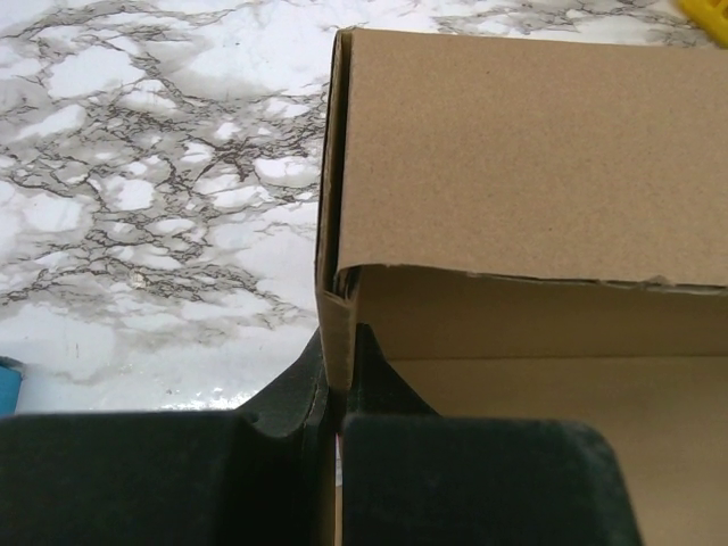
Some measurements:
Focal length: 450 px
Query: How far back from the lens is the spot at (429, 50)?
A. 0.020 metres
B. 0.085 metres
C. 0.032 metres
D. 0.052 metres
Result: B
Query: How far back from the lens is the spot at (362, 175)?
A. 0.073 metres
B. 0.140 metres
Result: A
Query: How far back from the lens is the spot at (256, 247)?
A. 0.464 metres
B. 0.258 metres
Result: B
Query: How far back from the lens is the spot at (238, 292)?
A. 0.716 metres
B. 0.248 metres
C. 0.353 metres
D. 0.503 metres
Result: B
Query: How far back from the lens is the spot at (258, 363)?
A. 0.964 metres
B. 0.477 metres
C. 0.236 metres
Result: C
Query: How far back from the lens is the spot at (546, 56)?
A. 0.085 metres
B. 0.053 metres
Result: A
